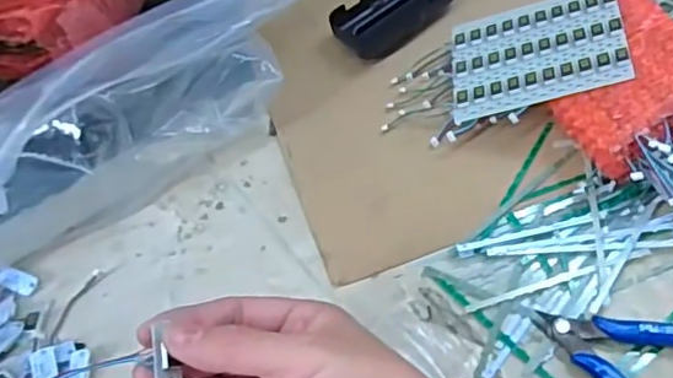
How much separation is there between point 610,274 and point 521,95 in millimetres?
139

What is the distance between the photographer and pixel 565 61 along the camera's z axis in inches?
18.72

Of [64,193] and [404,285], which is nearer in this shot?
[404,285]

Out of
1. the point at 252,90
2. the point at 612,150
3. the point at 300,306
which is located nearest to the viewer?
the point at 300,306

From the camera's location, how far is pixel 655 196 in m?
0.453

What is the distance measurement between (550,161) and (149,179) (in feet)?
0.942

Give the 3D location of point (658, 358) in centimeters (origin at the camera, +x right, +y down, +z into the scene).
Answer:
(19.2, 10.2, 40.1)

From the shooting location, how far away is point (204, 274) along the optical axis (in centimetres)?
47.9

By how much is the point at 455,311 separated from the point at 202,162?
216 millimetres

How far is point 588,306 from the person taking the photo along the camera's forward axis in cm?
42.0

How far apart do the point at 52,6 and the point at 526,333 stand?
16.24 inches

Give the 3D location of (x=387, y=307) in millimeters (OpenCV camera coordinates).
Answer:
(33, 74, 446)

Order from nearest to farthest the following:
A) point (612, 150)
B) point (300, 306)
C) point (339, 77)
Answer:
point (300, 306)
point (612, 150)
point (339, 77)

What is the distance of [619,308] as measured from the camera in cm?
42.0

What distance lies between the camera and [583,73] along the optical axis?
1.524ft

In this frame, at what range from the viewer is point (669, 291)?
425 millimetres

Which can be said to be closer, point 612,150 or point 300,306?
point 300,306

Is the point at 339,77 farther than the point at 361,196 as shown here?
Yes

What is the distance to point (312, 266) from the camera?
470mm

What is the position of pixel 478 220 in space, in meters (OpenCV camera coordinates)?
(0.097, 0.021, 0.474)

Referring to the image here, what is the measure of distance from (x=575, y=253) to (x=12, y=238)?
1.231ft

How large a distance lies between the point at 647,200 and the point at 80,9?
1.420 feet

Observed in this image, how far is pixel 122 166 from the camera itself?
0.544m
